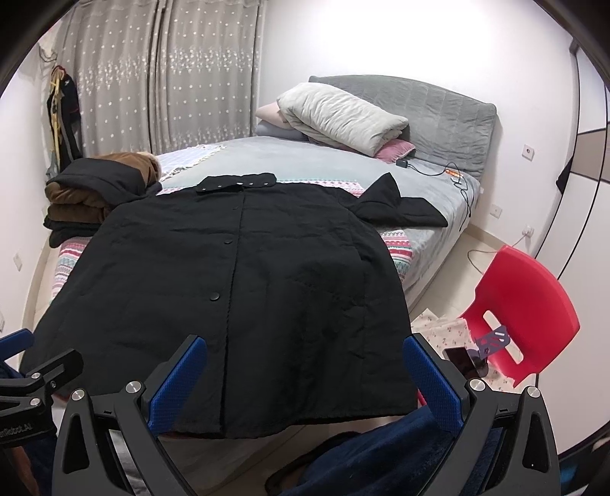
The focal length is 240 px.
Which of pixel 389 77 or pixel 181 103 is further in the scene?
pixel 181 103

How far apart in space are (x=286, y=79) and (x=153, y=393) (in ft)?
9.620

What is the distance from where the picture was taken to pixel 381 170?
1062 millimetres

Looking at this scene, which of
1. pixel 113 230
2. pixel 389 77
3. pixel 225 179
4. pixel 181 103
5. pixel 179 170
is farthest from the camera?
pixel 181 103

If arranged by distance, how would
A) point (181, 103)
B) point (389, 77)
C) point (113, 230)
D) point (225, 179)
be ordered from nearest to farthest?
point (113, 230) < point (225, 179) < point (389, 77) < point (181, 103)

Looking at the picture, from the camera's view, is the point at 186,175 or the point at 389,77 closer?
the point at 186,175

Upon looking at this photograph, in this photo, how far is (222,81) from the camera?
75.76 inches

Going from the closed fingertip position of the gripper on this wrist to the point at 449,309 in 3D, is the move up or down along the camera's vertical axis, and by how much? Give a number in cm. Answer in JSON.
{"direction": "down", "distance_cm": 15.6}

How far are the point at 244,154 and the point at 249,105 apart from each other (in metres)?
1.867

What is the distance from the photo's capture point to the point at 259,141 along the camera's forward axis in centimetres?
154.1

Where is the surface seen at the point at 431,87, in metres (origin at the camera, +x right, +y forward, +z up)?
(0.883, 1.115, 1.276)

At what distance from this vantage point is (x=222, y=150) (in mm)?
1261

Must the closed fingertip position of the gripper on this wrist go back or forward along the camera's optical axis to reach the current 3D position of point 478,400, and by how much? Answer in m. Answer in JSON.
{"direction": "back", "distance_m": 0.073}

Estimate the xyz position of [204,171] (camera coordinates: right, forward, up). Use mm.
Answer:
(-448, 897, 419)

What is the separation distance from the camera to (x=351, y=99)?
1352 mm

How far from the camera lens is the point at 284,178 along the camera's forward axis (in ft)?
2.710

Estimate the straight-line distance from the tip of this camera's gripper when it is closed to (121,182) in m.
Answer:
0.704

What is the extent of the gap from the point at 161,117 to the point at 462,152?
269.2cm

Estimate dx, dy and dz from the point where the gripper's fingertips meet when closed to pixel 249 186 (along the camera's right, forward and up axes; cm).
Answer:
(-16.2, 49.3, 26.6)

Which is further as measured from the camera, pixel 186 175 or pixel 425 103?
pixel 425 103

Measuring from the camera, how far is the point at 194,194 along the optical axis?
1.842ft

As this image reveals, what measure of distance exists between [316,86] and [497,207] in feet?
5.261

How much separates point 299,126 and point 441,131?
1015 mm

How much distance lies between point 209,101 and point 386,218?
2.577 meters

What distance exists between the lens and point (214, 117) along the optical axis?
214.6cm

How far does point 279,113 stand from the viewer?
1.508 m

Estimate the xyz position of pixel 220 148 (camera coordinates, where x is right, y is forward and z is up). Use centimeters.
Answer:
(-57.6, 133.6, 79.0)
